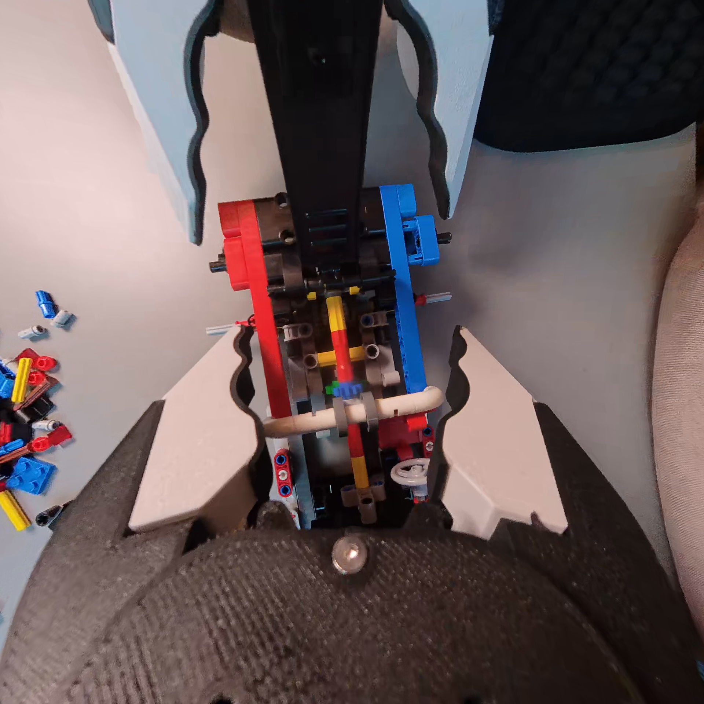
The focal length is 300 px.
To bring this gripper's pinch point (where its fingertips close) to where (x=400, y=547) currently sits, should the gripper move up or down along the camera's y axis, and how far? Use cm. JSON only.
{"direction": "down", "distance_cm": 4.8}

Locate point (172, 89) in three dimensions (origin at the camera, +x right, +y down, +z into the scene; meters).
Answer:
(-0.057, -0.084, 0.094)

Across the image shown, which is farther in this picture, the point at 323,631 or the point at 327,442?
the point at 327,442

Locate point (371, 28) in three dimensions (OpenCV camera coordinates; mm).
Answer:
(4, -75, 69)

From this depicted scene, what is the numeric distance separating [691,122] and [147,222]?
34.9 cm

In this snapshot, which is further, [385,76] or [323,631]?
[385,76]

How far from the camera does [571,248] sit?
0.634ft

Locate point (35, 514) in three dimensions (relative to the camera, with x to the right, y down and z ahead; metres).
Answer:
(-0.174, 0.089, 0.162)

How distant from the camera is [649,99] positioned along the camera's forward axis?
0.587 ft

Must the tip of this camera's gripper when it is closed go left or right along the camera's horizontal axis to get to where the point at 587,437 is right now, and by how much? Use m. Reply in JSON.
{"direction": "right", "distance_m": 0.152}

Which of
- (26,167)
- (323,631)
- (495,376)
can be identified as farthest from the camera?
(26,167)

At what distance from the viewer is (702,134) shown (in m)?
0.21

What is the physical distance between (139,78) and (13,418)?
180 millimetres

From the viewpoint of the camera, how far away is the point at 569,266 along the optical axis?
193mm

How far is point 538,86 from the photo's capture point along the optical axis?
173mm

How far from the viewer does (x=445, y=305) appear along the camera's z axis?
186 millimetres

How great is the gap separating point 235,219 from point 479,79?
107mm

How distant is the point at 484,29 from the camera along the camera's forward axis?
0.10m

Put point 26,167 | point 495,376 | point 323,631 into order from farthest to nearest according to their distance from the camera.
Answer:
point 26,167 → point 495,376 → point 323,631

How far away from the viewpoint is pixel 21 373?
0.511ft

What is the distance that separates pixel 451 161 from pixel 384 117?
0.09 meters

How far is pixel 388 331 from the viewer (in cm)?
14.9

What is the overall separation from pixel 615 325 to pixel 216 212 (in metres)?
0.26

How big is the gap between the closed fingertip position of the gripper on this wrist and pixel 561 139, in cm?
18.0

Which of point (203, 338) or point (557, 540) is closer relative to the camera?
point (557, 540)

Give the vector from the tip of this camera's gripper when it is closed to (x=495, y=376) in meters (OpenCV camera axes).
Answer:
(0.048, 0.022, -0.055)

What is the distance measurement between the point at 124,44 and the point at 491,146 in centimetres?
19.2
